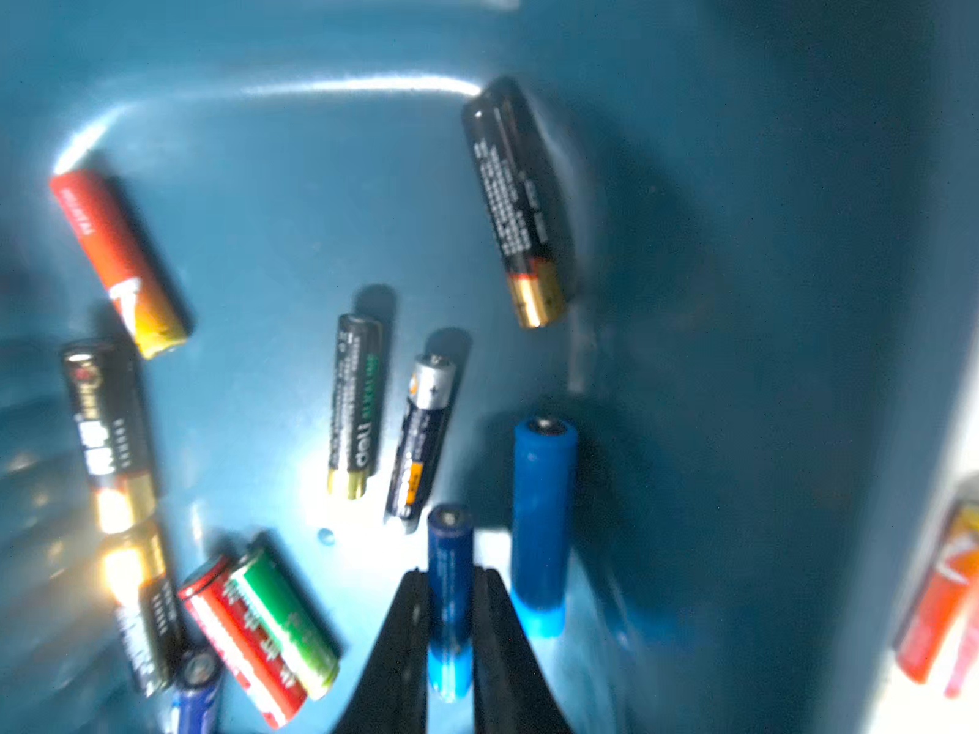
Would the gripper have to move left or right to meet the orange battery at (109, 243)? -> left
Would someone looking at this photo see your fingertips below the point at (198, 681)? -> no
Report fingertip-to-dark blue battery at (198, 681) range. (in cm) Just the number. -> 9
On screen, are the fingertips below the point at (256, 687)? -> no
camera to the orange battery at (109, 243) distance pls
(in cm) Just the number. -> 9
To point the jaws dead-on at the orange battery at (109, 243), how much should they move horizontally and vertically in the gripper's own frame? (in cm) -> 7 left; 7 up
